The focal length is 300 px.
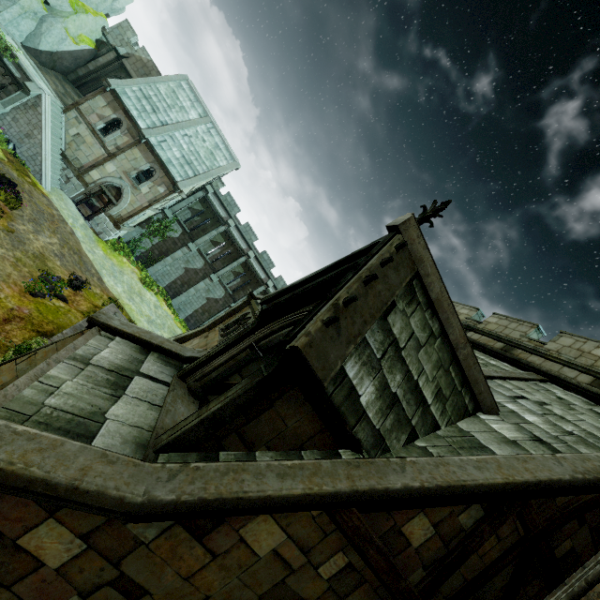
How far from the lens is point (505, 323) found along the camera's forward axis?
13172mm

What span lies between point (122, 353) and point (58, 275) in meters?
13.5

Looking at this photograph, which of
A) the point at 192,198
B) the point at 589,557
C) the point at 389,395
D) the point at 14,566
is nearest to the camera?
the point at 14,566

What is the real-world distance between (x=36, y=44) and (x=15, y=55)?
468 centimetres

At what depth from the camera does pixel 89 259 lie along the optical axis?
20.2m

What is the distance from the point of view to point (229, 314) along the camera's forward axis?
1636cm

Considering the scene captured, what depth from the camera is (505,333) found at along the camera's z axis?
12711 millimetres

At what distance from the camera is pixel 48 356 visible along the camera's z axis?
636cm

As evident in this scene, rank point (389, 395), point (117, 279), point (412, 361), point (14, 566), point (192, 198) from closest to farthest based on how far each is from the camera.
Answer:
point (14, 566) < point (389, 395) < point (412, 361) < point (117, 279) < point (192, 198)

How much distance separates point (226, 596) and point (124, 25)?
37.6m

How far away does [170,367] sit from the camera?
661 centimetres

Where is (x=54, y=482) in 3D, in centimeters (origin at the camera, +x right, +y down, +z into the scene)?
(-237, 177, 291)

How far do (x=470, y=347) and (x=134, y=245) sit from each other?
29.9 metres

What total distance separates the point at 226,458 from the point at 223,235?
28789mm

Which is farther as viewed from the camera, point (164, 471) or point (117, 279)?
point (117, 279)

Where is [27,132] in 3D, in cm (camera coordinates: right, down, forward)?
(-1779, -1093, 1959)

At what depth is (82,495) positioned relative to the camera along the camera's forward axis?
2.99 meters

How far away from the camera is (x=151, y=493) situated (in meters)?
3.27

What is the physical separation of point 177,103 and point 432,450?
31.0 meters

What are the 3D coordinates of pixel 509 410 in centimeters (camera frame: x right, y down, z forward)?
(516, 271, 738)

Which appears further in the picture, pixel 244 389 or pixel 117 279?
pixel 117 279

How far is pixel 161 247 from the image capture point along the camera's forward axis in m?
29.3

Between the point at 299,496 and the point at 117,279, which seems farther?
the point at 117,279
